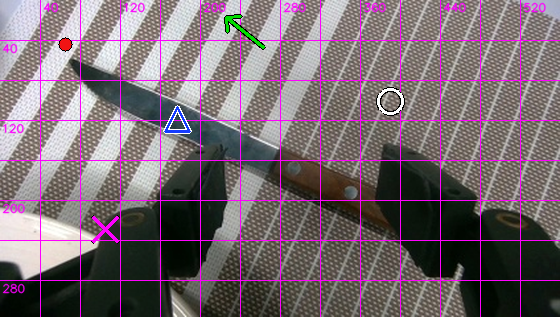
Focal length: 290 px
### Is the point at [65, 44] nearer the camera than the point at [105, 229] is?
no

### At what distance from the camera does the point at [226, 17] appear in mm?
146 millimeters from the camera.

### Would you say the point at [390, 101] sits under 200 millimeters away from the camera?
yes

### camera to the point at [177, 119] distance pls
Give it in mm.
It's roughly 135 millimeters from the lens.

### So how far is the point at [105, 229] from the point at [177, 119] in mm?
Roughly 79 millimeters in a straight line.

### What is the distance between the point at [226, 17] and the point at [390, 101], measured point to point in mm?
It's about 93 millimeters.

